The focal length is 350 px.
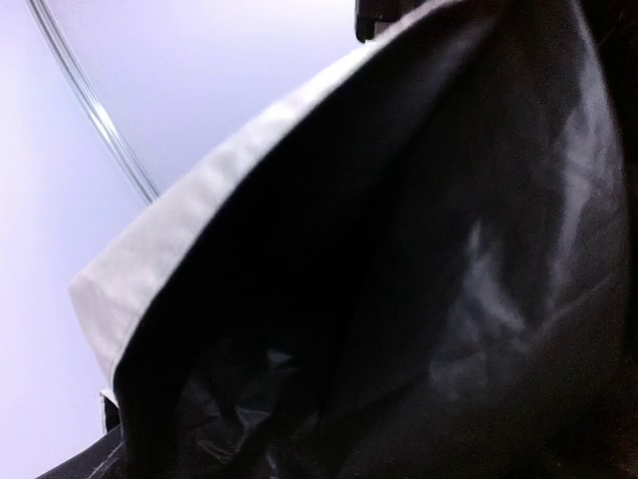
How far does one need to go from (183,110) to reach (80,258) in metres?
0.343

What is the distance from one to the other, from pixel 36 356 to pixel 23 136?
369 mm

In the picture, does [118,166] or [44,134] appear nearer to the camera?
[44,134]

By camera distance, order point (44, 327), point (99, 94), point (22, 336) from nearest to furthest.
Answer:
point (22, 336), point (44, 327), point (99, 94)

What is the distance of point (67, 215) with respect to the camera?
0.489 meters

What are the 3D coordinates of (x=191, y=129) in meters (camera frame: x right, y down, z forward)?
(-0.254, -0.220, 0.645)

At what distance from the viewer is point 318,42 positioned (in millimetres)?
546

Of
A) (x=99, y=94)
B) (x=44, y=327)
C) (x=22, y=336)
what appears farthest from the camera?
(x=99, y=94)

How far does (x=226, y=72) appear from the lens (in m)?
0.584

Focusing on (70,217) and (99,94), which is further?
(99,94)

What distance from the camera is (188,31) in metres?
0.545

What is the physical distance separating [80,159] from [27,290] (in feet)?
0.947

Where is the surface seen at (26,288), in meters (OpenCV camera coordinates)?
(-0.417, 0.069, 0.375)

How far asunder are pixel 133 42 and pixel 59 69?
18.4cm

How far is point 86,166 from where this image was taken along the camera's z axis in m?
0.564

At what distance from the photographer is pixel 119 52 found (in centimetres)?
56.6

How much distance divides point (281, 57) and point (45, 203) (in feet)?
1.563

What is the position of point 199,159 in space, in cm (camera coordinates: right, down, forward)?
(-24.4, -16.5, 67.7)

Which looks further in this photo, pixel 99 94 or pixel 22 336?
pixel 99 94

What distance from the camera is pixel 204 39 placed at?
1.815ft

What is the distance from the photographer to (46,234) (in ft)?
1.442

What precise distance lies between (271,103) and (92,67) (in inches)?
16.44

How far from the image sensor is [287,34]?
21.35 inches
